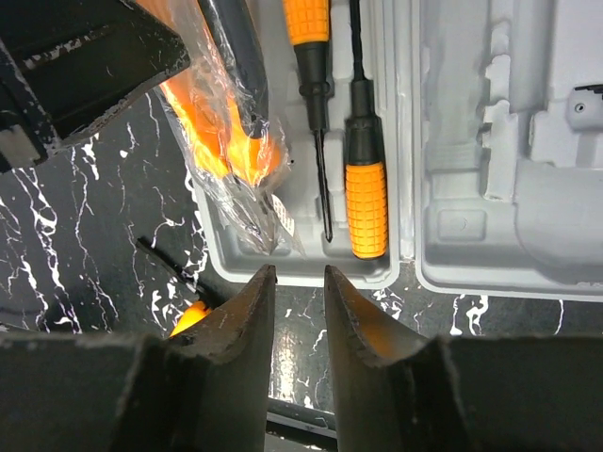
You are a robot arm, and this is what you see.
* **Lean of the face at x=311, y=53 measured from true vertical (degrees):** 76
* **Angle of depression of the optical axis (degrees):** 62
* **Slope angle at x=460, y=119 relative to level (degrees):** 3
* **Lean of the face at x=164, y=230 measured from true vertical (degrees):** 90
